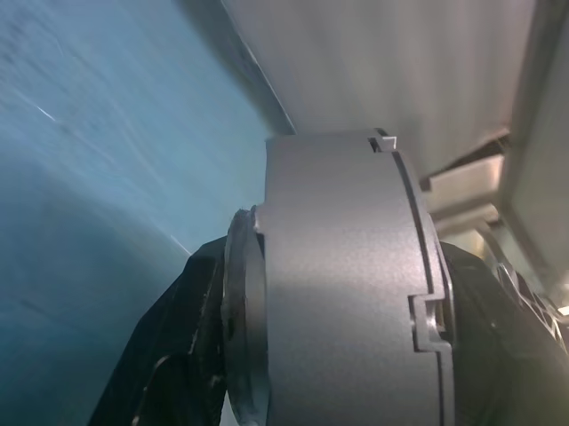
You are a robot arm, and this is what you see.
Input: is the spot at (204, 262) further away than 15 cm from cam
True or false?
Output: false
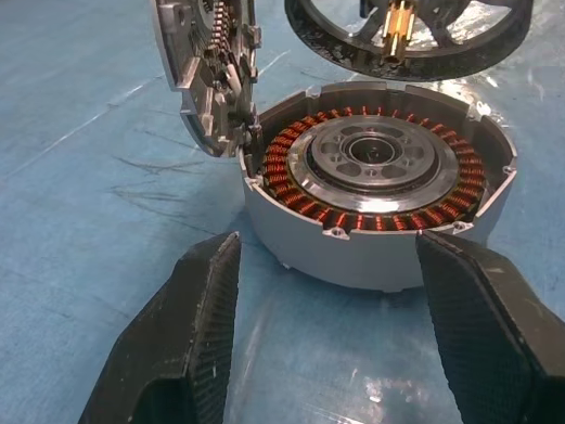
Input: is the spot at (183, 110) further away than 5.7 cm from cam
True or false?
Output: true
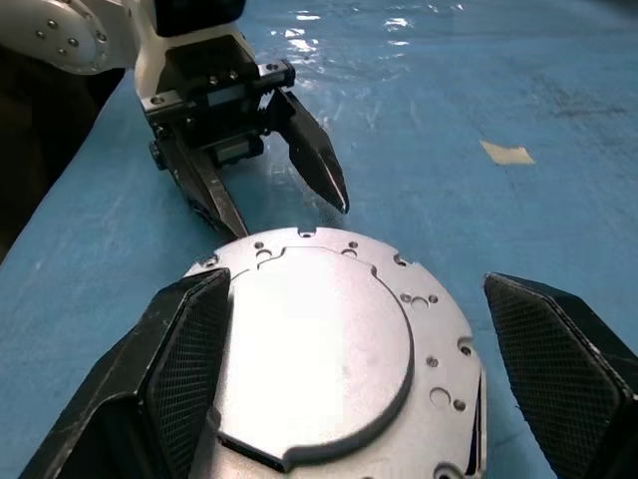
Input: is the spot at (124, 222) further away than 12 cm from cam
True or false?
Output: true
